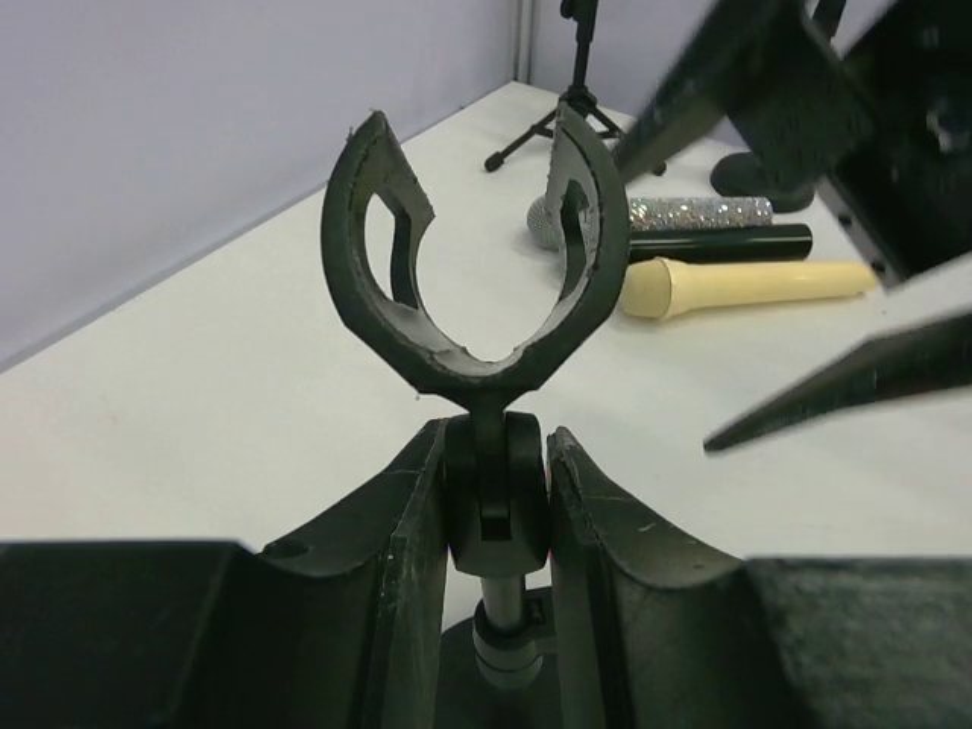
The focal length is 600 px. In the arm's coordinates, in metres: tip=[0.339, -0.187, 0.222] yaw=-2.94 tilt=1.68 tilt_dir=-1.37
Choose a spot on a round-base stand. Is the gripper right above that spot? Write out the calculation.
Round-base stand: at (471, 702)
Going straight down, the gripper lands at: (499, 692)
Offset right in the image ≈ -0.013 m
Offset up in the image ≈ -0.003 m
Image right, in the arm's axes = (cos(yaw), sin(yaw)) = (cos(-2.94), sin(-2.94)) = (-0.980, -0.200)
Image up, in the arm's axes = (-sin(yaw), cos(yaw)) = (0.200, -0.980)
Move = offset right * image right + offset up * image up = -0.013 * (-0.980, -0.200) + (-0.003) * (0.200, -0.980) = (0.012, 0.006) m
Goal = tip + move = (0.339, -0.187) + (0.012, 0.006) = (0.351, -0.181) m
Distance to move = sqrt(0.012^2 + 0.006^2) = 0.013 m
Lined up (within 0.02 m)? 0.013 < 0.02, so yes
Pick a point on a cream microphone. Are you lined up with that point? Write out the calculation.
Cream microphone: at (662, 287)
Going straight down, the gripper lands at: (499, 692)
Offset right in the image ≈ 0.127 m
Offset up in the image ≈ 0.281 m
Image right, in the arm's axes = (cos(yaw), sin(yaw)) = (cos(-2.94), sin(-2.94)) = (-0.980, -0.200)
Image up, in the arm's axes = (-sin(yaw), cos(yaw)) = (0.200, -0.980)
Move = offset right * image right + offset up * image up = 0.127 * (-0.980, -0.200) + 0.281 * (0.200, -0.980) = (-0.068, -0.301) m
Goal = tip + move = (0.339, -0.187) + (-0.068, -0.301) = (0.271, -0.488) m
Distance to move = sqrt((-0.068)^2 + (-0.301)^2) = 0.309 m
Lined up (within 0.02 m)? 0.309 >= 0.02, so no
